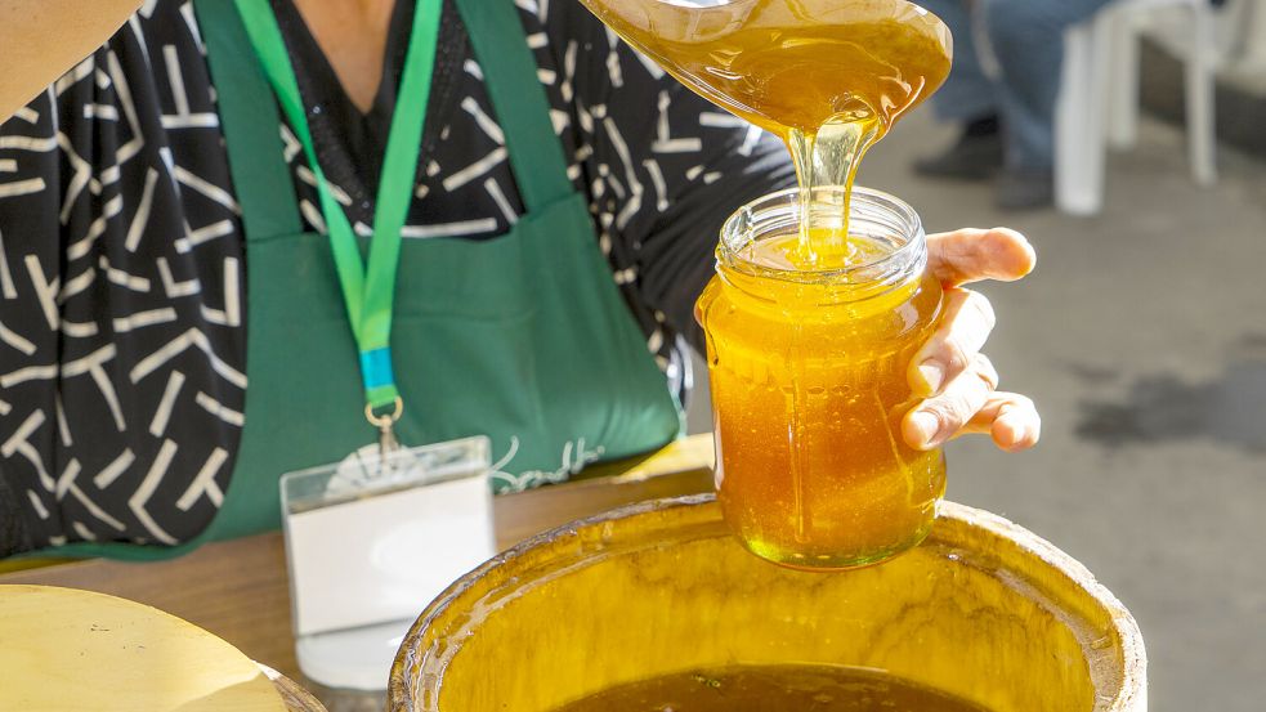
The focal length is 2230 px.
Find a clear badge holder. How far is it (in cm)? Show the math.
Position in the image: (379, 550)
Endpoints: (302, 668), (464, 439)
Span in pixels = √((464 − 302)² + (668 − 439)²) = 281 px
Real span ≈ 12.6 cm
Depth = focal length × real span ÷ span in pixels = 2230 × 12.6 ÷ 281 = 100.0 cm
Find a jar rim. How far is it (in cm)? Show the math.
Position in the image: (858, 204)
Endpoints: (721, 237), (922, 229)
Span in pixels = √((922 − 721)² + (237 − 229)²) = 201 px
Real span ≈ 7.1 cm
Depth = focal length × real span ÷ span in pixels = 2230 × 7.1 ÷ 201 = 78.8 cm
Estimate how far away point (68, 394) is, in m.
1.05
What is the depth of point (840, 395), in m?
0.76
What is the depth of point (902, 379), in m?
0.77
